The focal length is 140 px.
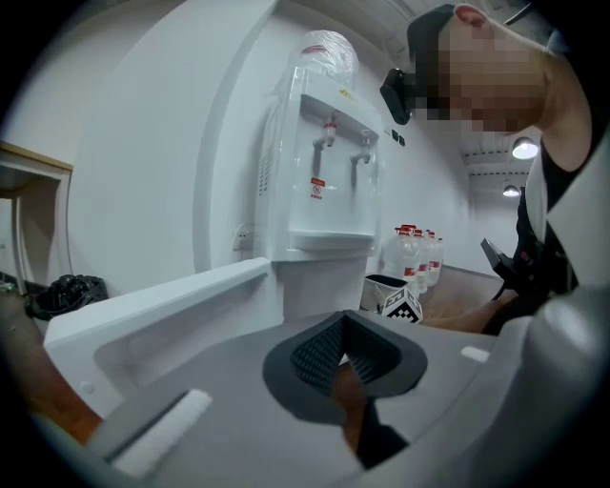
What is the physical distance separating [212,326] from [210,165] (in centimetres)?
61.9

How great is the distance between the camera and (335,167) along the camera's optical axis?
320mm

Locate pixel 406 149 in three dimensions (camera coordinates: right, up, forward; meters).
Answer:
(0.981, 0.920, 1.121)

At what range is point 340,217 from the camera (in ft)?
1.125

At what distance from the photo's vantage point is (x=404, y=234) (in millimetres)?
901

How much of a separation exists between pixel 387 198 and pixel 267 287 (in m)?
1.125

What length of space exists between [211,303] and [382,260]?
1089 mm

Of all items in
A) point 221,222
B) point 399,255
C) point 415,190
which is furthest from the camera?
point 415,190

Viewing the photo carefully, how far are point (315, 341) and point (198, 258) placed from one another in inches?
25.44

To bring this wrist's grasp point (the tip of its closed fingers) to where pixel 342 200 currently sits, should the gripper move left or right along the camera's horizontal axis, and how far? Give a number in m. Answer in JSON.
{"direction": "right", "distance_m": 0.077}

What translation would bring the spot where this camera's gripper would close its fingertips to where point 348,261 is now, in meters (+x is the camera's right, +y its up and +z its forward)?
(0.104, -0.004, 0.280)

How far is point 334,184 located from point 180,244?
432 mm

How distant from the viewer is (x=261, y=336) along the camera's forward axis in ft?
0.219

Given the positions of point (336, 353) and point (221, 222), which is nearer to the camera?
point (336, 353)

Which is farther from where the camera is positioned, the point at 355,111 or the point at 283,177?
the point at 355,111

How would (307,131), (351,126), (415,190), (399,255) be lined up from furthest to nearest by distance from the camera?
(415,190), (399,255), (351,126), (307,131)

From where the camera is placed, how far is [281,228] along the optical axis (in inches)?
9.87

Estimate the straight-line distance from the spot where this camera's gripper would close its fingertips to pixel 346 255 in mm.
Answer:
225

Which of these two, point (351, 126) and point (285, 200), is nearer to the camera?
point (285, 200)

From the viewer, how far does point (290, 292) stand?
33.1cm

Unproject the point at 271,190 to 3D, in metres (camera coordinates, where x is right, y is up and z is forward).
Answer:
(-0.069, 0.095, 0.254)

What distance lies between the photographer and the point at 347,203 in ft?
1.141

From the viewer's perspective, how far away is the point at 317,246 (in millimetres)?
271

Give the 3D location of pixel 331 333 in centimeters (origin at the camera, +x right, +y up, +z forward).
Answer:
(1.4, -5.7, 8.0)

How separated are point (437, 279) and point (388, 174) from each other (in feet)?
3.636

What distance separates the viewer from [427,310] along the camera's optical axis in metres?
0.711

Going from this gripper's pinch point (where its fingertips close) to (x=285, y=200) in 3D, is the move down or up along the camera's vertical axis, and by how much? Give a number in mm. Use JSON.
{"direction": "up", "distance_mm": 126}
